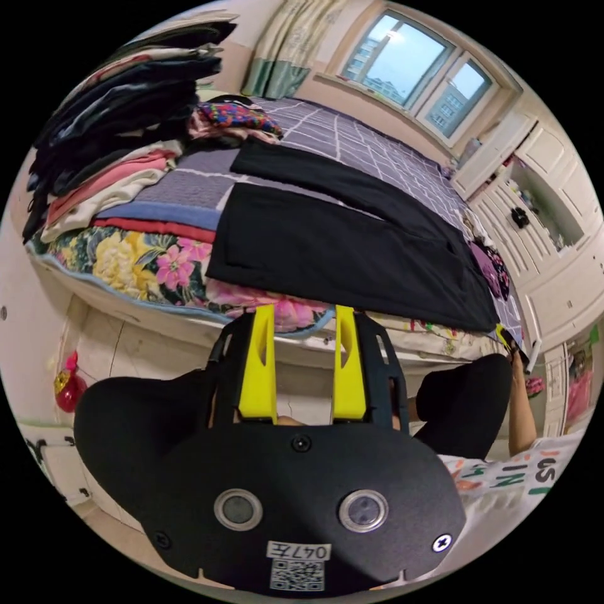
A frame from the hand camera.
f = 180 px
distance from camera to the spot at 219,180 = 27.0 centimetres
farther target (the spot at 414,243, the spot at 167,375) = The spot at 167,375
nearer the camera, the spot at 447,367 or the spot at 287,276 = The spot at 287,276
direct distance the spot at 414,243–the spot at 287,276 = 37.4 centimetres
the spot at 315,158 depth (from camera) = 42.3 centimetres
